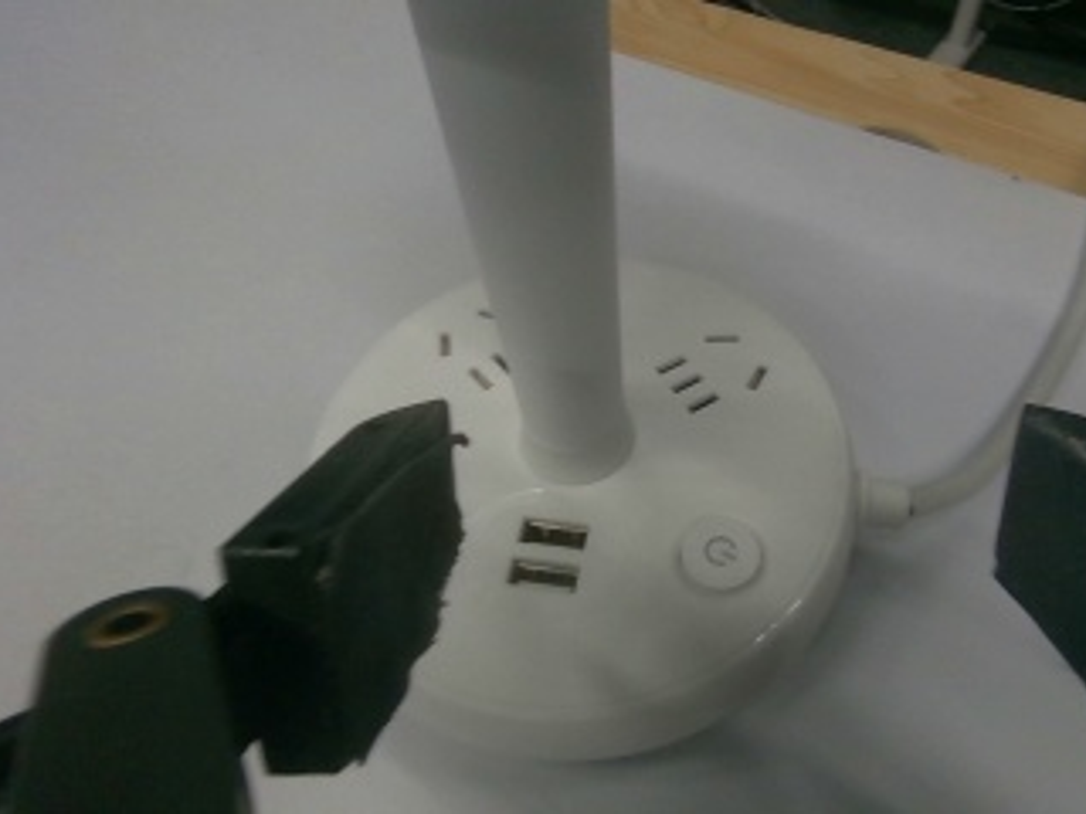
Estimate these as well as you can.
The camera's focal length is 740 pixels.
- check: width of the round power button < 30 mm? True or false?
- true
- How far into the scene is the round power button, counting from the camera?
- 140 mm
